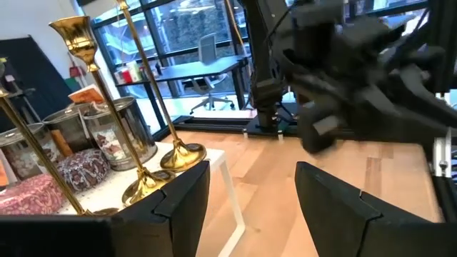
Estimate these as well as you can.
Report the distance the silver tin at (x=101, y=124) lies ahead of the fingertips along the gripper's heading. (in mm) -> 199mm along the approach axis.
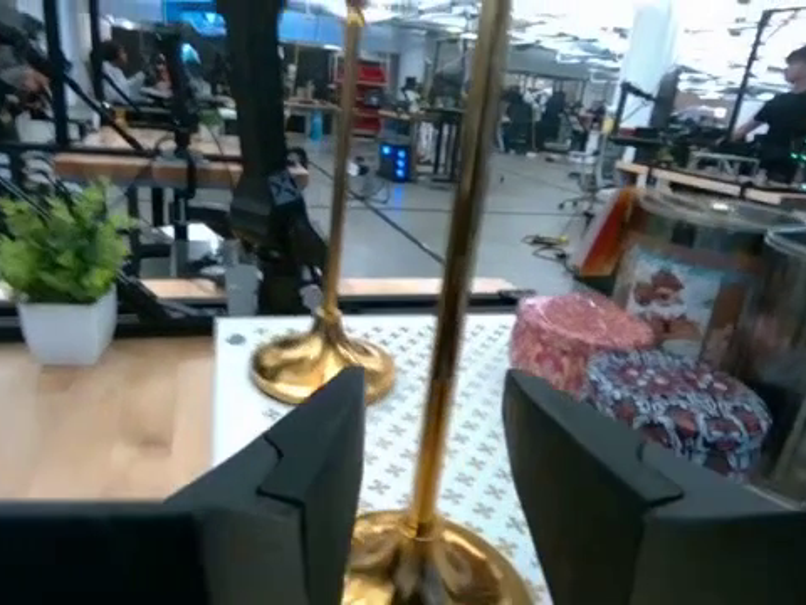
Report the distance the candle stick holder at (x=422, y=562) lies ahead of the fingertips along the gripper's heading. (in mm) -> 6mm along the approach axis.
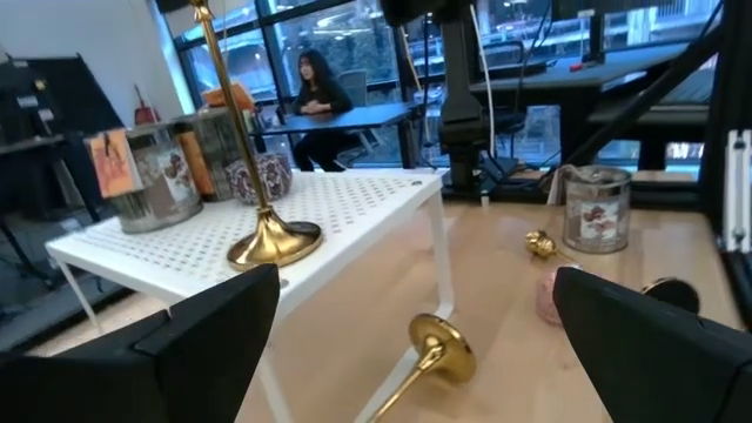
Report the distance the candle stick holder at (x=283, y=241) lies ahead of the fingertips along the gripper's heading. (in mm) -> 138mm along the approach axis.
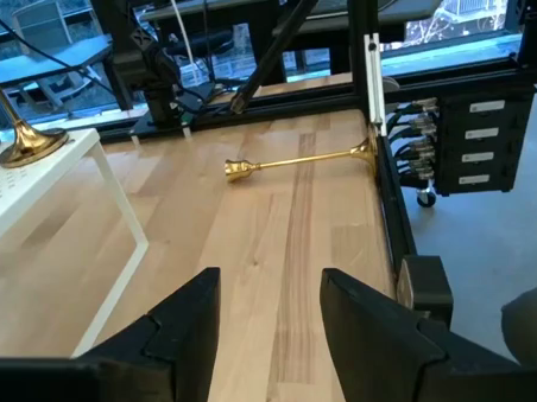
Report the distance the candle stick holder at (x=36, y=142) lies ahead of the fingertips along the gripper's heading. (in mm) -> 255mm along the approach axis.
